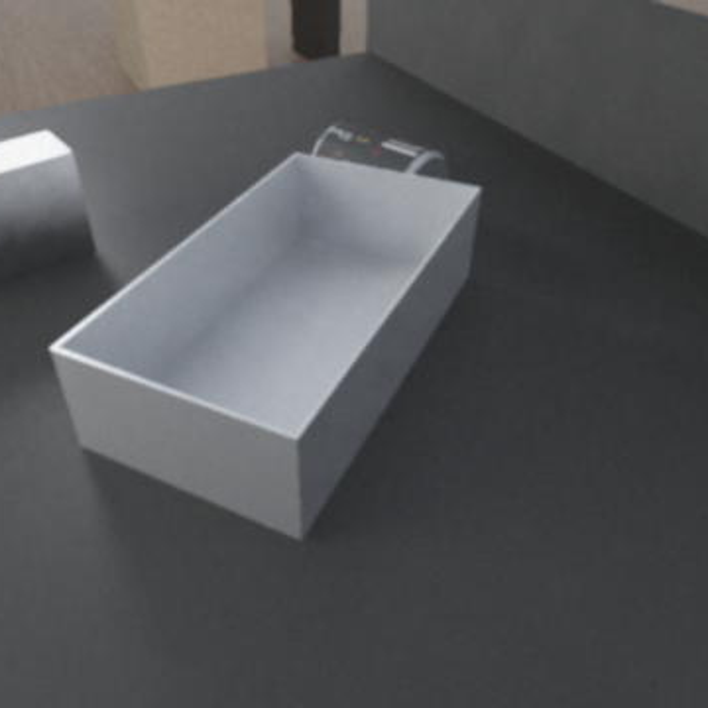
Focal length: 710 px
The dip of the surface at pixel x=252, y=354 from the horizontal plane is 0 degrees.
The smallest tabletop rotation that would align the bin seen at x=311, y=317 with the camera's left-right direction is 65 degrees.
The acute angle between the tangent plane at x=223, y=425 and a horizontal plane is 90 degrees.
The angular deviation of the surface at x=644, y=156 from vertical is 0 degrees.
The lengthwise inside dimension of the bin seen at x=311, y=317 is 29.1 cm.
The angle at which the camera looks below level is 39 degrees.
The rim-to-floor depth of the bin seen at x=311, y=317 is 7.7 cm.
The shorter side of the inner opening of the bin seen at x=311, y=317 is 15.5 cm.
